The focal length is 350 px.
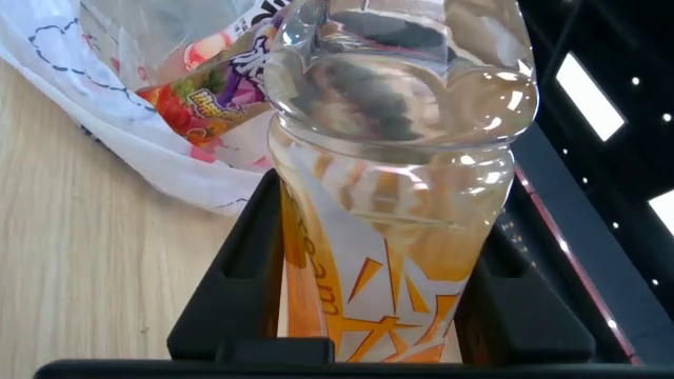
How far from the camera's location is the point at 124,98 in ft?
0.666

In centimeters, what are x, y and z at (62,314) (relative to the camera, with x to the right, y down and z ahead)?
(-12.9, 5.9, 16.1)

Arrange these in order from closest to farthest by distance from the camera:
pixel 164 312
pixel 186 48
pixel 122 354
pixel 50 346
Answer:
1. pixel 50 346
2. pixel 122 354
3. pixel 164 312
4. pixel 186 48

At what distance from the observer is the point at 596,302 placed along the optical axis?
183.8 cm

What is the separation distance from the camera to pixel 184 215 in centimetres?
27.8

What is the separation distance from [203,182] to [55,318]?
11.3cm

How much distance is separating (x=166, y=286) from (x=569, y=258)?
7.482ft

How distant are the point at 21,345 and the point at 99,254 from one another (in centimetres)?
5.7

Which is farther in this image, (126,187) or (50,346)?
(126,187)

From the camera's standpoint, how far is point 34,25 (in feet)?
0.620

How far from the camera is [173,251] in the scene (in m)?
0.247

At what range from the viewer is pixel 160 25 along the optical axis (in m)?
0.364

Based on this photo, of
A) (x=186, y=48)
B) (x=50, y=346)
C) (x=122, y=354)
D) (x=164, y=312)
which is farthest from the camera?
(x=186, y=48)

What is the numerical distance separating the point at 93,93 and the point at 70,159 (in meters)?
0.041

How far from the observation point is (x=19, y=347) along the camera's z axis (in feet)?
0.461

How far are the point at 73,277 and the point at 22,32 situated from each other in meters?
0.130

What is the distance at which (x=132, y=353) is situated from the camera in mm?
184

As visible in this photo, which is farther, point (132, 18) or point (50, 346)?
point (132, 18)

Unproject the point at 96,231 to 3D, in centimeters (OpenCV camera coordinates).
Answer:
(-13.8, 2.5, 19.7)

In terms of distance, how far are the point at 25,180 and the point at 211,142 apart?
119mm

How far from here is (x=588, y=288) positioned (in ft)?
6.129

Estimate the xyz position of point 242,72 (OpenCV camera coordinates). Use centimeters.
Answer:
(-6.4, -7.6, 23.1)

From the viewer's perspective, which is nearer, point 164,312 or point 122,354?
point 122,354
